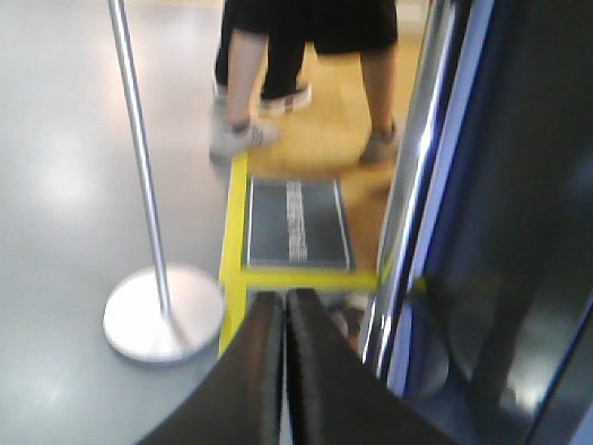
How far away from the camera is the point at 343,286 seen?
142.5 centimetres

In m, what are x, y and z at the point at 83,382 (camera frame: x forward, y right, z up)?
(1.168, -0.440, -0.328)

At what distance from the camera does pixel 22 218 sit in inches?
62.03

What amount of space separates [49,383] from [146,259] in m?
0.399

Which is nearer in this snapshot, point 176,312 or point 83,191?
point 176,312

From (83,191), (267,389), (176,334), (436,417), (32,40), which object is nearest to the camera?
(267,389)

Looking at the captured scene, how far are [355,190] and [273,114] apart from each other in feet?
1.850

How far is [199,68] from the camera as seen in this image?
2442mm

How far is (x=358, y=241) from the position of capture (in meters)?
1.569

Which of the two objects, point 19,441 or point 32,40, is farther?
point 32,40

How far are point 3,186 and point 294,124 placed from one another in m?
1.003

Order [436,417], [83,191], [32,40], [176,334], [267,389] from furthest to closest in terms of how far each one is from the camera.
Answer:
1. [32,40]
2. [83,191]
3. [176,334]
4. [436,417]
5. [267,389]

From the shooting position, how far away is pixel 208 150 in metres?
1.903

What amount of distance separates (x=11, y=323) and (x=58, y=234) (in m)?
0.318

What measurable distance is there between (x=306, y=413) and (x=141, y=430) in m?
1.120

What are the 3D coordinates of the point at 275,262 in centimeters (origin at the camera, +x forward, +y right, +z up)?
(148.2, -5.7, -10.6)

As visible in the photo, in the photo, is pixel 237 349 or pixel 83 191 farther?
pixel 83 191

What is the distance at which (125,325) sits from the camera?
1.241m

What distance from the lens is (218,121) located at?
2.049 m

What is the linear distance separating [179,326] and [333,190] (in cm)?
72.1

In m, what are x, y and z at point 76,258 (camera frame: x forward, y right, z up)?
(1.458, -0.575, -0.093)

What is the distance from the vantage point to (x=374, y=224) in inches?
64.49

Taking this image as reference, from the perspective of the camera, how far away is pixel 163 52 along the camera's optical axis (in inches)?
101.25
